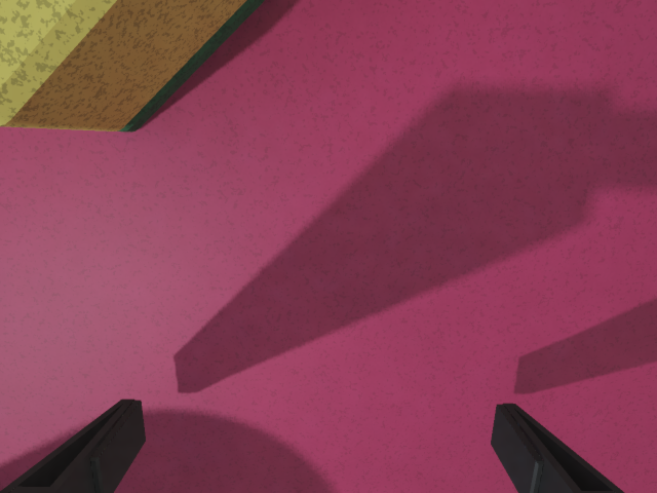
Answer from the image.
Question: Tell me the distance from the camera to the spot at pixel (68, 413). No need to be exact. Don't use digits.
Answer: Eleven centimetres

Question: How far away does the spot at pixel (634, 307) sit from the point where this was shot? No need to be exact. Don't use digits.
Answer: Ten centimetres

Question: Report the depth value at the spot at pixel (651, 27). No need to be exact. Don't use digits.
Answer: Eight centimetres

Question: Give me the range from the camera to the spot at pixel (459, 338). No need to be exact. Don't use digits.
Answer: Ten centimetres

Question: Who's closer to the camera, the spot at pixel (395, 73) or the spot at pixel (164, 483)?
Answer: The spot at pixel (395, 73)

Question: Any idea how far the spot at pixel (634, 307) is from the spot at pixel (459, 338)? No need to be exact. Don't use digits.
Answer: Five centimetres

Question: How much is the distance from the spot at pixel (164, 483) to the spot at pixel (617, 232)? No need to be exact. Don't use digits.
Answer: Fourteen centimetres

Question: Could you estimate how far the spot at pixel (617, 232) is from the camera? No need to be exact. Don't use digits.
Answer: Nine centimetres

